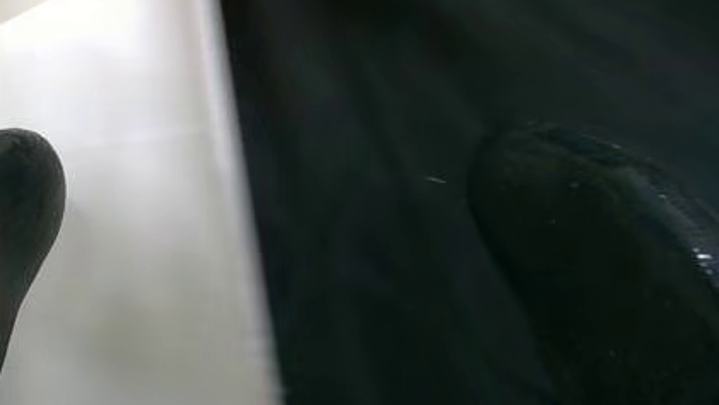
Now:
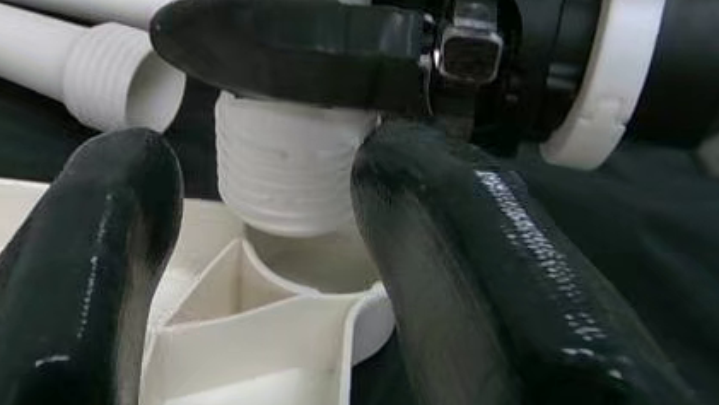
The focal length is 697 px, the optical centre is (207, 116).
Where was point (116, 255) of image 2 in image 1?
on the gripper
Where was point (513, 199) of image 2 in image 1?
on the gripper
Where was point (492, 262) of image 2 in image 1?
on the gripper
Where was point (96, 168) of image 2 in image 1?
on the gripper
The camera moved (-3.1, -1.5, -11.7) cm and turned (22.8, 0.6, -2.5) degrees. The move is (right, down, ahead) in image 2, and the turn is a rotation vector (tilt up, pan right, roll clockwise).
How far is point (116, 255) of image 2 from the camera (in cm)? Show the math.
In image 1: it moves with the camera, so can't triangulate
Depth by eye ~ 6.7 cm
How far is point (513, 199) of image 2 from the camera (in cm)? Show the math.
In image 1: it moves with the camera, so can't triangulate
Depth by eye ~ 6.9 cm
